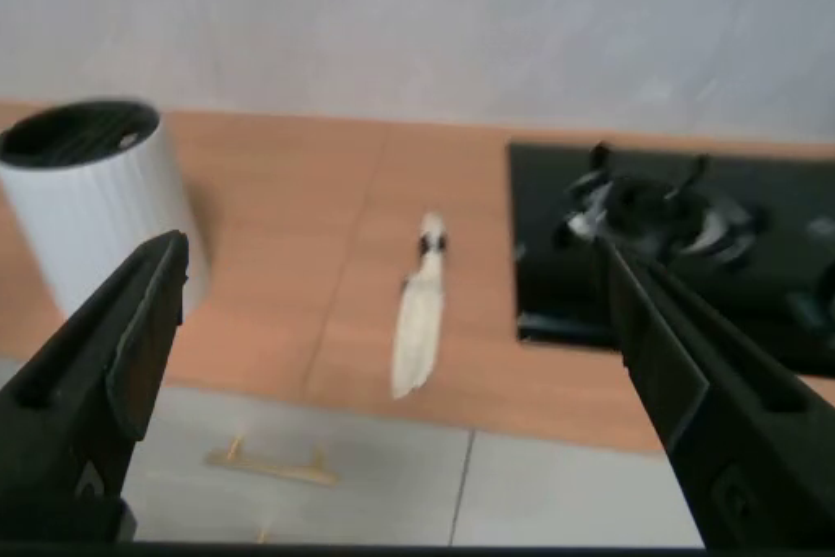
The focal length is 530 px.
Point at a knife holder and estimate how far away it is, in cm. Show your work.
Pixel: (95, 199)
Edge pixels: (27, 240), (183, 188)
Span in pixels = sqrt((183 - 27)^2 + (240 - 188)^2) = 164 px
Actual span: about 13.8 cm
Distance from the camera = focal length * actual span / span in pixels = 530 * 13.8 / 164 = 44.6 cm
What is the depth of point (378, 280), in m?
0.602
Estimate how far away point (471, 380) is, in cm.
49.3
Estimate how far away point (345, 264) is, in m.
0.627
